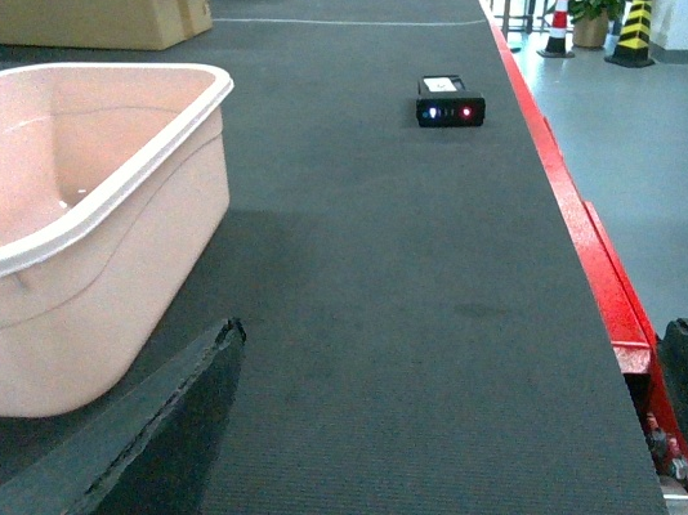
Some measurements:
Input: Side offset from my fingertips to the box at (97, 218)?
Output: Left 6.9 inches
Input: How far forward along the gripper's axis does the box at (97, 218) sit relative to the gripper's fingertips?
Output: 6.3 inches
